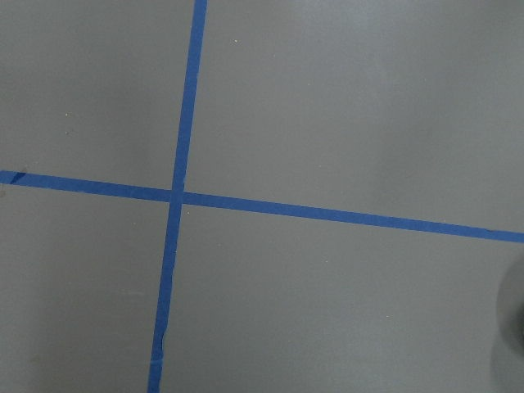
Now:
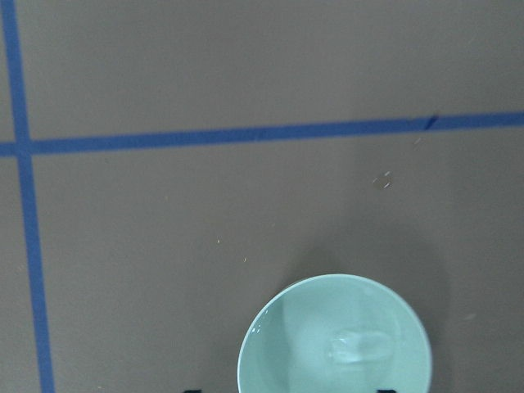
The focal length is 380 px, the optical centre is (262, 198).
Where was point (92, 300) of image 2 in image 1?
out of view
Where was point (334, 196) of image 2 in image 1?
out of view
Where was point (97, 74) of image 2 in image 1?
out of view
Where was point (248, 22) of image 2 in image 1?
out of view
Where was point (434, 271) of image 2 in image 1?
out of view
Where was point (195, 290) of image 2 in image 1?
out of view
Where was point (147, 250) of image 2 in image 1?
out of view
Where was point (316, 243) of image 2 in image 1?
out of view
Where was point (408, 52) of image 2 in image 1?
out of view
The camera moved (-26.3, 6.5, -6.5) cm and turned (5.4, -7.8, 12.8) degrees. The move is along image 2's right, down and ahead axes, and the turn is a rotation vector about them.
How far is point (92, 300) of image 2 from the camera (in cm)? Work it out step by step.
Same point in image 1: out of view, so can't triangulate
Depth ≈ 28.2 cm
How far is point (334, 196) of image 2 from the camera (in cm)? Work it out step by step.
Same point in image 1: out of view, so can't triangulate
Depth ≈ 28.9 cm
